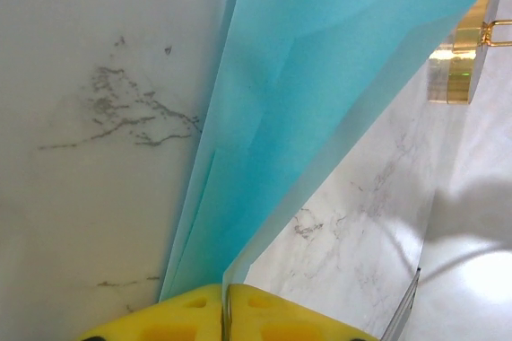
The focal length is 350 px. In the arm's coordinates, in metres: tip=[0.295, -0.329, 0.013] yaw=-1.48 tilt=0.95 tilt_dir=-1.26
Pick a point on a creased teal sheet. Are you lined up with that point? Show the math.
Creased teal sheet: pixel (321, 50)
Where the gripper would land if lowered straight down: (210, 294)
Offset right in the image ≈ 0.039 m
Offset up in the image ≈ 0.065 m
Image right, in the arm's axes = (cos(yaw), sin(yaw)) = (cos(-1.48), sin(-1.48)) = (0.091, -0.996)
Image up, in the arm's axes = (-sin(yaw), cos(yaw)) = (0.996, 0.091)
Move = offset right × image right + offset up × image up = 0.039 × (0.091, -0.996) + 0.065 × (0.996, 0.091) = (0.068, -0.033) m
Goal = tip + move = (0.295, -0.329) + (0.068, -0.033) = (0.363, -0.362) m
Length of the move = √(0.068² + (-0.033)²) = 0.076 m
Lined up (within 0.02 m)? 0.076 ≥ 0.02, so no
